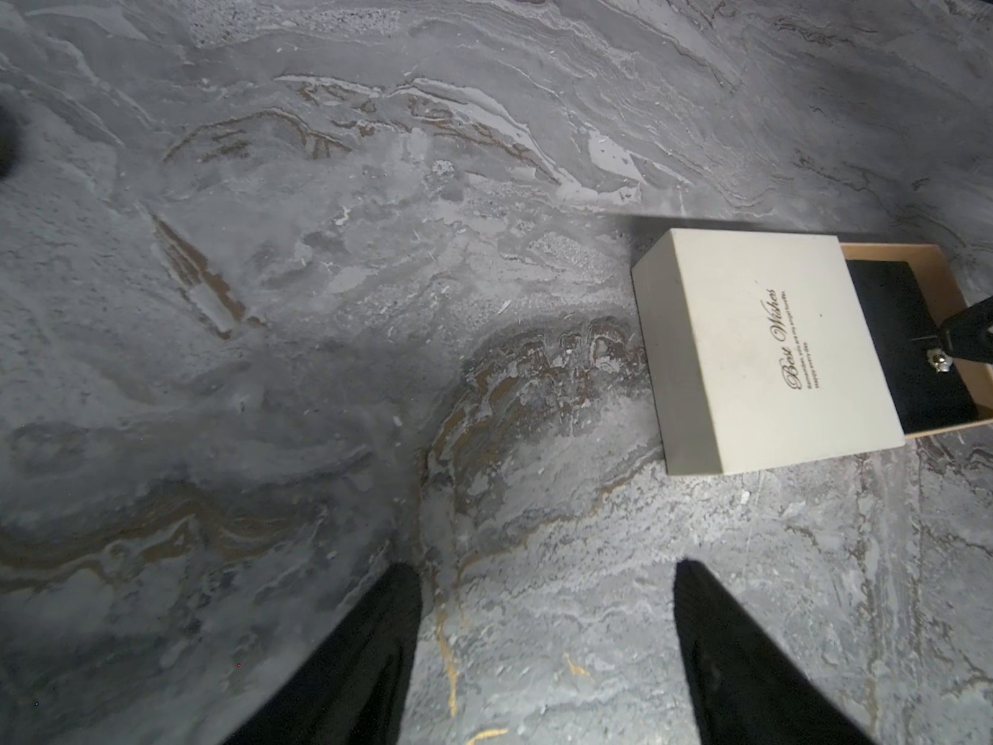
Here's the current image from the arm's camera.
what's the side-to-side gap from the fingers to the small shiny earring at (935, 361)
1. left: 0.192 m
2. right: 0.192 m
2.
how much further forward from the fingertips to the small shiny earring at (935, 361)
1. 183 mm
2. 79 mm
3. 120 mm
3.
